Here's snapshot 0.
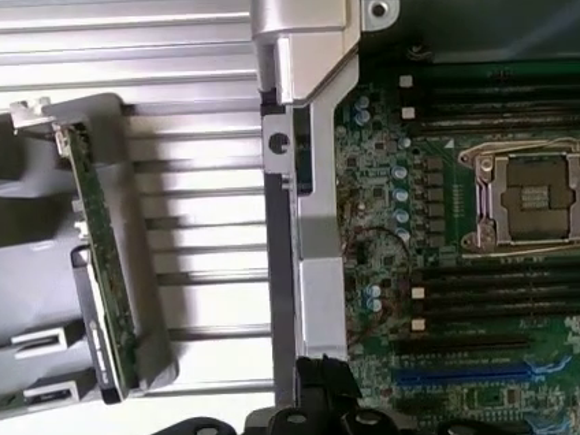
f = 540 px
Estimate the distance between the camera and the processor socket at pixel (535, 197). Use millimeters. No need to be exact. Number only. 362
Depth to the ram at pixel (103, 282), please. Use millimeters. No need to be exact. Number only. 301
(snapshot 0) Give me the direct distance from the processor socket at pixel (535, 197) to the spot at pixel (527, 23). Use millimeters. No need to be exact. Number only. 126
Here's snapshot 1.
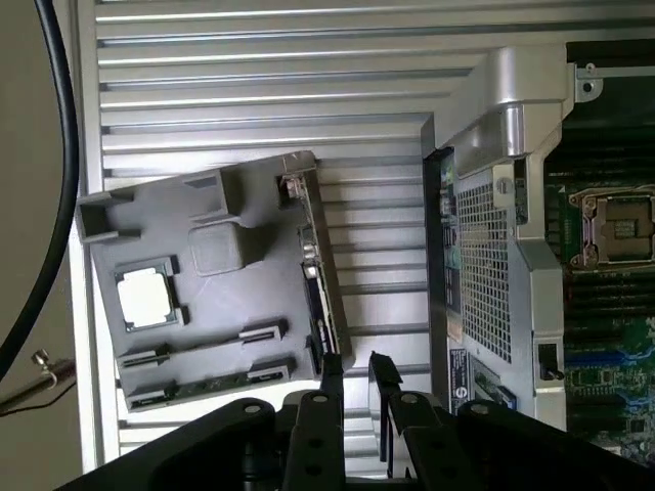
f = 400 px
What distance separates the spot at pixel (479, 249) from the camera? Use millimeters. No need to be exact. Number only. 282
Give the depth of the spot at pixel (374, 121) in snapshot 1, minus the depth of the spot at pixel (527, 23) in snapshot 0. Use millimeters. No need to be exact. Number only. 94
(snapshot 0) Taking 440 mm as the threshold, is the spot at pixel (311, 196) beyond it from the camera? No.
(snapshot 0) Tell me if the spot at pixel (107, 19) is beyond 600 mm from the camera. No.
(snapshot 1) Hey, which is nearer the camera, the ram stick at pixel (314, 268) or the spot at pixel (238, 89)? ram stick at pixel (314, 268)
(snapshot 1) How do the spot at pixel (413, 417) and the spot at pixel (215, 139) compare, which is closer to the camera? spot at pixel (413, 417)
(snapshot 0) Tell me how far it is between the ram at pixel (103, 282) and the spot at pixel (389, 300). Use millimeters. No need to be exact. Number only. 184
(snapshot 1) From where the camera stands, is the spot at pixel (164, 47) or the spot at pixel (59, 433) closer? spot at pixel (164, 47)
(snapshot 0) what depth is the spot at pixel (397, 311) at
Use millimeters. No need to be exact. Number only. 363
